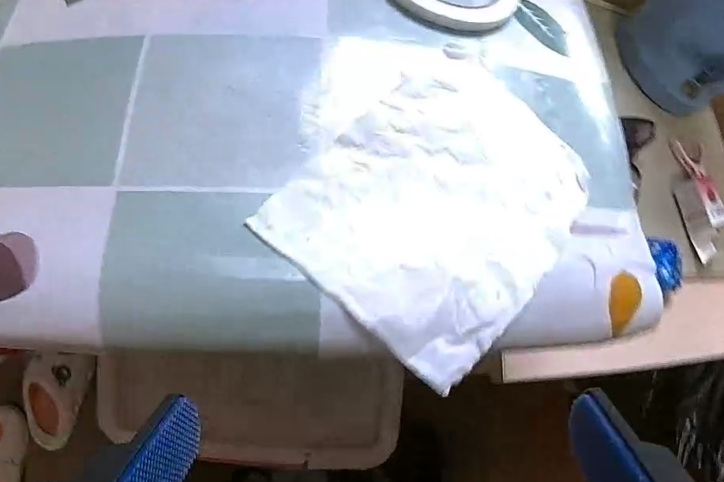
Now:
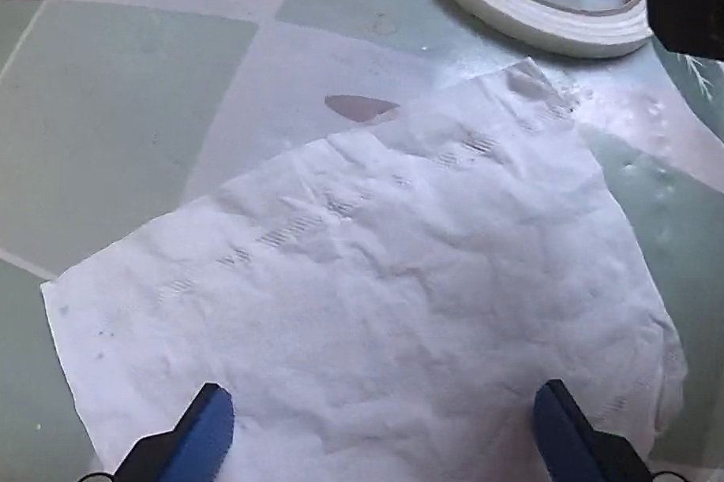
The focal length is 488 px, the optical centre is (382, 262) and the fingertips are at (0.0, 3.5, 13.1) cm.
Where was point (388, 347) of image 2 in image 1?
[450, 187]
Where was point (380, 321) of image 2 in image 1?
[441, 176]
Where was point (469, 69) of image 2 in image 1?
[431, 48]
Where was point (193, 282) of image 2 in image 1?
[346, 185]
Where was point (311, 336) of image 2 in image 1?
[414, 192]
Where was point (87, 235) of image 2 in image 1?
[259, 177]
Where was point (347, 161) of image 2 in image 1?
[393, 107]
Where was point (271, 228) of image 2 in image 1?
[372, 148]
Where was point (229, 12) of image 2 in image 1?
[298, 34]
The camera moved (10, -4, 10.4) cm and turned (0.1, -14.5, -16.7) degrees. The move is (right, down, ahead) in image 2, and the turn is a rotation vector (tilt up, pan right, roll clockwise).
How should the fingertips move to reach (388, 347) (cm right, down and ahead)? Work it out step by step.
In image 1: (450, 187)
Lens distortion: small
Corrected for the turn = (450, 187) rotated by (-0.1, 14.5, 16.7) degrees = (602, 225)
Disparity in x = 602 - 388 = 214 px
Pixels from centre = 602 - 382 = 220 px
Depth = (focal length · move right - pixels from centre · move ahead) / disparity = (488 · 10 - 220 · 10.4) / 214 = (4880 - 2288) / 214 = 2592 / 214 = 12.1 cm
Right of the camera = (x - centre x) · depth / focal length = (388 - 382) · 12.1 / 488 = 0.1 cm
Down from the camera = (y - centre y) · depth / focal length = (347 - 262) · 12.1 / 488 = 2.1 cm
From the fingertips = (right, down, depth) - fingertips = (0.1, 2.1, 12.1) - (0.0, 3.5, 13.1) = (0.1, -1.4, -1.0) cm
Is that point where the fingertips would close? maybe
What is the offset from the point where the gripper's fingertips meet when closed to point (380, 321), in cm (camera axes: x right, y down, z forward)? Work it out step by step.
In image 1: (441, 176)
Lens distortion: small
Corrected for the turn = (441, 176) rotated by (-0.1, 14.5, 16.7) degrees = (596, 212)
Disparity in x = 596 - 380 = 216 px
Pixels from centre = 596 - 382 = 214 px
Depth = (focal length · move right - pixels from centre · move ahead) / disparity = (488 · 10 - 214 · 10.4) / 216 = (4880 - 2225.6) / 216 = 2654.4 / 216 = 12.3 cm
Right of the camera = (x - centre x) · depth / focal length = (380 - 382) · 12.3 / 488 = -0.1 cm
Down from the camera = (y - centre y) · depth / focal length = (321 - 262) · 12.3 / 488 = 1.5 cm
From the fingertips = (right, down, depth) - fingertips = (-0.1, 1.5, 12.3) - (0.0, 3.5, 13.1) = (-0.1, -2.0, -0.8) cm
Is that point where the fingertips would close? no
